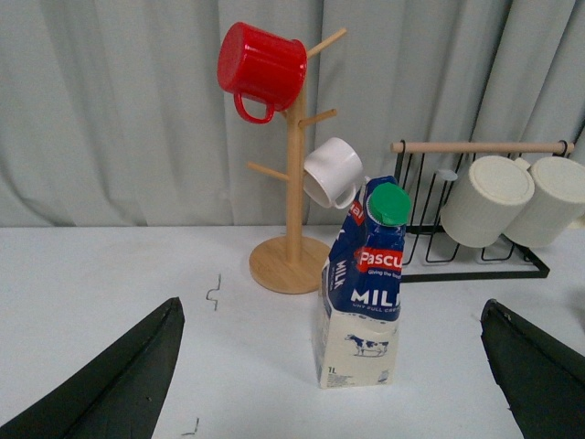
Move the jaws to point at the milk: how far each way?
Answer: right 4.5cm, down 12.6cm
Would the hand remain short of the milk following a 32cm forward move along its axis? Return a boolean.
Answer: false
